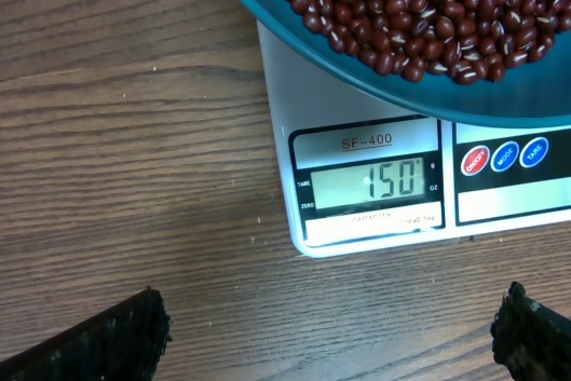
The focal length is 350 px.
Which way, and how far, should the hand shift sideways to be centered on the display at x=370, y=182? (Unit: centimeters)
right by 1.5
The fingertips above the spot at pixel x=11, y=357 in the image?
yes
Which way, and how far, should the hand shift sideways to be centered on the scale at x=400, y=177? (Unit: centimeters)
right by 3.0
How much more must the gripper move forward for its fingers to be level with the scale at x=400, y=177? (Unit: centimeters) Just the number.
7.8
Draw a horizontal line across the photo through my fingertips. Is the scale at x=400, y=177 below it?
no
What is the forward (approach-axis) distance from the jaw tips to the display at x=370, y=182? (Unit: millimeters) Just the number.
76
